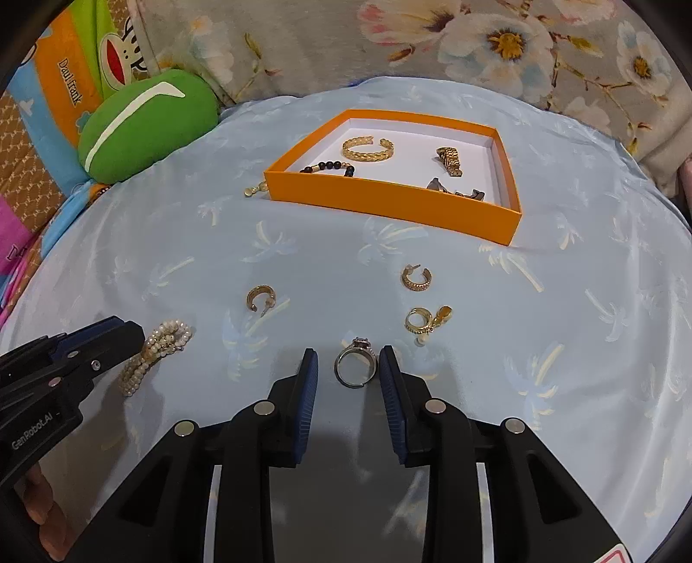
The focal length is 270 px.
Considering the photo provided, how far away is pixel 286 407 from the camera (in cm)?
8.2

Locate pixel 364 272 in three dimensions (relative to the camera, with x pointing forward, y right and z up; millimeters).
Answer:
(166, 10, 12)

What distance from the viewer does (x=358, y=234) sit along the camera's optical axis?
0.620ft

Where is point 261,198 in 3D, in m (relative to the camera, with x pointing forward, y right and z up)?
(0.236, -0.083, 0.089)

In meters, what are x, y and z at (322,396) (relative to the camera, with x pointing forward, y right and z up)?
(0.120, -0.012, -0.049)

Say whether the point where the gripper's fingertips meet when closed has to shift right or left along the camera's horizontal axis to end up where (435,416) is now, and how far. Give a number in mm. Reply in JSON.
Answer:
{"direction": "right", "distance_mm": 26}

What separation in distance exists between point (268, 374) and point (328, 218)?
0.127m

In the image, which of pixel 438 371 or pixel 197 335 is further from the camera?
pixel 197 335

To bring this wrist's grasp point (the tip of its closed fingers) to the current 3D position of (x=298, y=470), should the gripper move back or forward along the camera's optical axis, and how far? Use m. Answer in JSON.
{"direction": "back", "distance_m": 0.031}

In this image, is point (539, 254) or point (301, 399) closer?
point (301, 399)

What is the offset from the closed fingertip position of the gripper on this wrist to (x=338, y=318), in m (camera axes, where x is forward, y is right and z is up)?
(0.017, -0.006, 0.022)

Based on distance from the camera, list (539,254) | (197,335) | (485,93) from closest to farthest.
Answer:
1. (197,335)
2. (539,254)
3. (485,93)

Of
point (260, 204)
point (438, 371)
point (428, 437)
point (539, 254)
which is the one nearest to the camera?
point (428, 437)

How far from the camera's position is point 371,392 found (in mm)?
120

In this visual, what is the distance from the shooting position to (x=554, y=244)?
17.3 centimetres

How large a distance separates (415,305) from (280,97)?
0.529 metres

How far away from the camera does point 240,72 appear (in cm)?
40.0

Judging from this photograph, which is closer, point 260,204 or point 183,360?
point 183,360

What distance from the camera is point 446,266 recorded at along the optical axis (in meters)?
0.164

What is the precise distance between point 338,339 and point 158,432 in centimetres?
11.7

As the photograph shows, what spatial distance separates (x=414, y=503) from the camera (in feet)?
0.277

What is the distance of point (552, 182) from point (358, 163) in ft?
0.761

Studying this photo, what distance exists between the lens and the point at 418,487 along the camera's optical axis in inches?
3.51

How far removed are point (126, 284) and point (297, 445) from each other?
8.70 inches

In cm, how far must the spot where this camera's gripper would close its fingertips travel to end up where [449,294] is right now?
7.2

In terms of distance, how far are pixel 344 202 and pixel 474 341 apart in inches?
5.47

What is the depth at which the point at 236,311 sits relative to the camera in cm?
15.4
